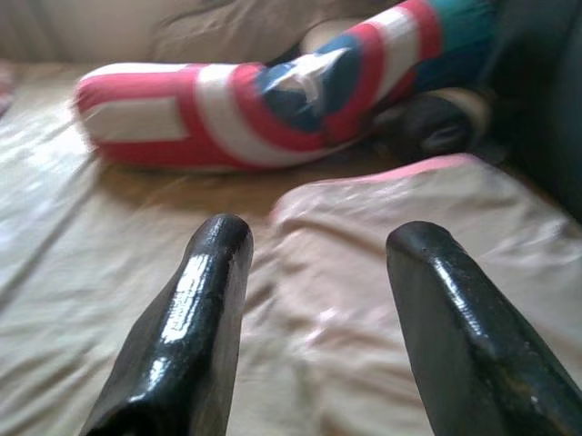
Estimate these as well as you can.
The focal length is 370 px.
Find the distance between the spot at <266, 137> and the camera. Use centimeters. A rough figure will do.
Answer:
69cm.
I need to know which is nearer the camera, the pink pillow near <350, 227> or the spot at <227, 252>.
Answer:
The spot at <227, 252>.
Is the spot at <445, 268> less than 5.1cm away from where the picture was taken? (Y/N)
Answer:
N.
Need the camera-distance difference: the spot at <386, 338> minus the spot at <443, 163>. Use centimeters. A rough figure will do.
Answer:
-24cm.
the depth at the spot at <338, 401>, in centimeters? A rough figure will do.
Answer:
33cm.
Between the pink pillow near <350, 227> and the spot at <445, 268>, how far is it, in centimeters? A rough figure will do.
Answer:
43cm.
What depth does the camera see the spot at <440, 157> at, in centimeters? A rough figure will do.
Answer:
62cm.
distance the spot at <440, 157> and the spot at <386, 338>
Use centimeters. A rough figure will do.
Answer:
38cm.
